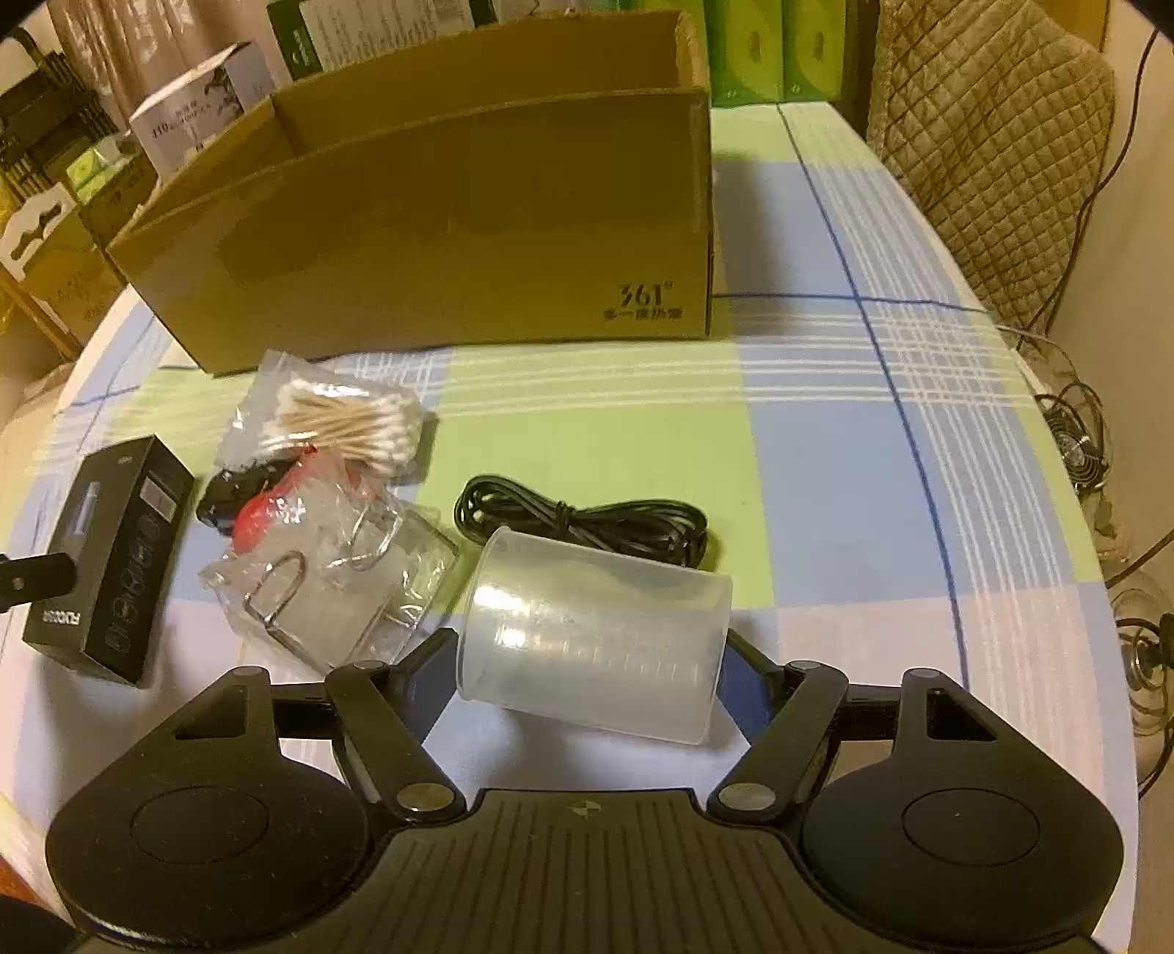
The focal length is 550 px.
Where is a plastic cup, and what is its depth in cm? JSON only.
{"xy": [572, 634], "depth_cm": 12.7}
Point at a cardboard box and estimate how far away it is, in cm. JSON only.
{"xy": [511, 180], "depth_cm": 18.7}
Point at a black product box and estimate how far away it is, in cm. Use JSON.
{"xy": [119, 521], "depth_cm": 20.2}
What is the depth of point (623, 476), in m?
0.227
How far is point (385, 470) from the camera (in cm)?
23.4
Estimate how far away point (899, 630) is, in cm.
17.6
